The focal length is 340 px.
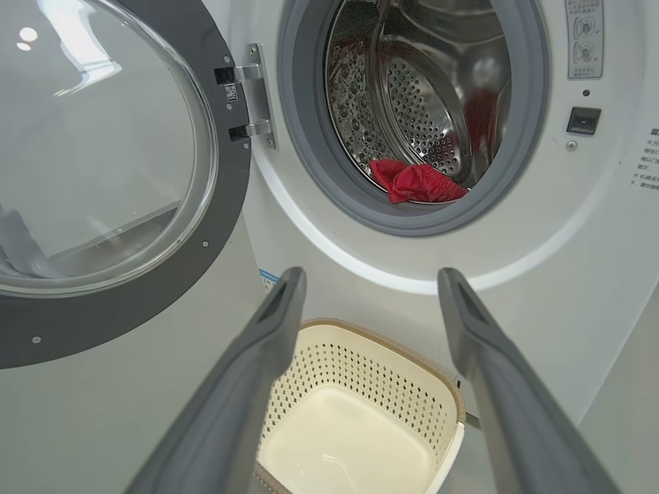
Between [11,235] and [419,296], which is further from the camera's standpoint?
[419,296]

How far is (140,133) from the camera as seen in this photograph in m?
0.37

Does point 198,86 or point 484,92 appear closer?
point 198,86

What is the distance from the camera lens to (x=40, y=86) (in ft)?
1.00

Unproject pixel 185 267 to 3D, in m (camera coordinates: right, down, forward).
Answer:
(-0.184, 0.026, 0.450)

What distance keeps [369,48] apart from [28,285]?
0.64 m

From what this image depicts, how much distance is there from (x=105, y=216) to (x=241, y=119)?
197 millimetres

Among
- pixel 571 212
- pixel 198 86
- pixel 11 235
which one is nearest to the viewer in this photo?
pixel 571 212

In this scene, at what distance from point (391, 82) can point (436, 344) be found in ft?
1.76

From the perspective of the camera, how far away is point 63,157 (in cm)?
33.3

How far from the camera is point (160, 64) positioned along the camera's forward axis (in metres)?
0.36

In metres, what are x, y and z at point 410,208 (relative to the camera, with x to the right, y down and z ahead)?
(0.108, -0.051, 0.445)

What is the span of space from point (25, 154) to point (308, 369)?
17.26 inches

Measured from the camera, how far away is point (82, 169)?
34.6 centimetres

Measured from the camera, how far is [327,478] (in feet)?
1.50

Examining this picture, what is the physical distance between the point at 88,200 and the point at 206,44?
0.21m

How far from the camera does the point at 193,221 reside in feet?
1.43

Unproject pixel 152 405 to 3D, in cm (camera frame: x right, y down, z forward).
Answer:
(-30.1, 27.0, 59.2)

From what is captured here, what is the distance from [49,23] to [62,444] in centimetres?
59.3

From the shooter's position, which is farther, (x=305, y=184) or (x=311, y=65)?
(x=305, y=184)

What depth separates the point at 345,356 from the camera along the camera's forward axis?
537 mm

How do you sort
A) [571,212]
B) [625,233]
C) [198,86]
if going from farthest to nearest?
1. [198,86]
2. [571,212]
3. [625,233]

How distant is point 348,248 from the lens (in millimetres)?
501
